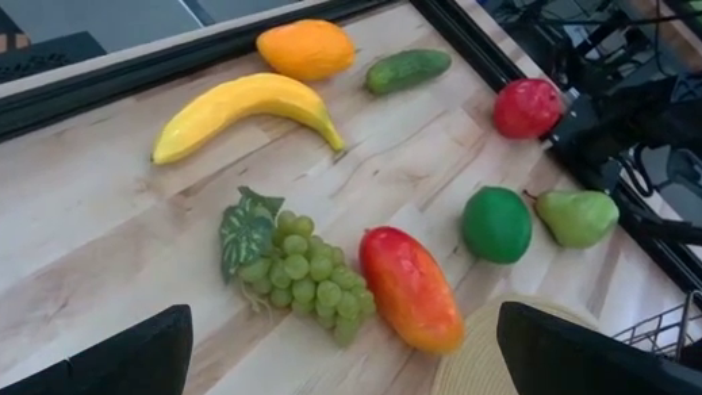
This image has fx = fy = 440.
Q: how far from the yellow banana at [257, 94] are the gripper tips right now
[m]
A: 0.332 m.
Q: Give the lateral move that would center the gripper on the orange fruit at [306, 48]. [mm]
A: Left: 11 mm.
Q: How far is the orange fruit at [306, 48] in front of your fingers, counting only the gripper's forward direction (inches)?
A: 15.2 in.
